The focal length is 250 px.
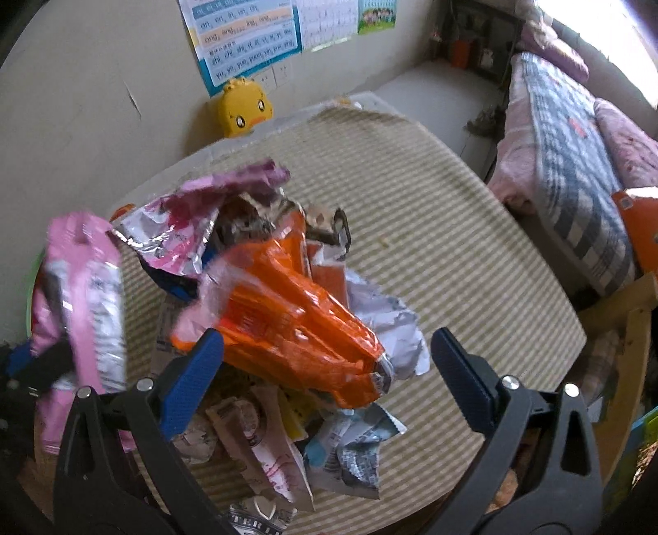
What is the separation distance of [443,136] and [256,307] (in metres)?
1.206

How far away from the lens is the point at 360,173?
295mm

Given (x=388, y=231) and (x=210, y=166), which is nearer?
(x=388, y=231)

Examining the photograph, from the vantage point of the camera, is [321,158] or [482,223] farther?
[321,158]

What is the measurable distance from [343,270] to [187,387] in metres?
0.105

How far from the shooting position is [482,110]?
104.6 centimetres

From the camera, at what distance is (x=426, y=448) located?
0.160 metres

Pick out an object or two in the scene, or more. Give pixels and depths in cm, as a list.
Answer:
- checked tablecloth [452, 267]: 23.6 cm
- orange wrapper [288, 312]: 12.2 cm

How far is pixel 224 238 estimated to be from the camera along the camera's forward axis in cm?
17.5

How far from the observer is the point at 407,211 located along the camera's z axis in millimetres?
269

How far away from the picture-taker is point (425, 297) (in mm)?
224

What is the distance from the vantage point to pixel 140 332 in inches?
8.49

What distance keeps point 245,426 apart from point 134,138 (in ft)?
2.121

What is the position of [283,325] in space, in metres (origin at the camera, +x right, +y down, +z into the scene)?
(-0.021, 0.033, 0.121)

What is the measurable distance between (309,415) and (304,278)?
0.368 ft

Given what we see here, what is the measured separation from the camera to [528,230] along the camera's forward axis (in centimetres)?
27.7

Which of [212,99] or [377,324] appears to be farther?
[212,99]

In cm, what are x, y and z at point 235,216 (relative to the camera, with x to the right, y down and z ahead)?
(-6.8, -3.1, 17.6)
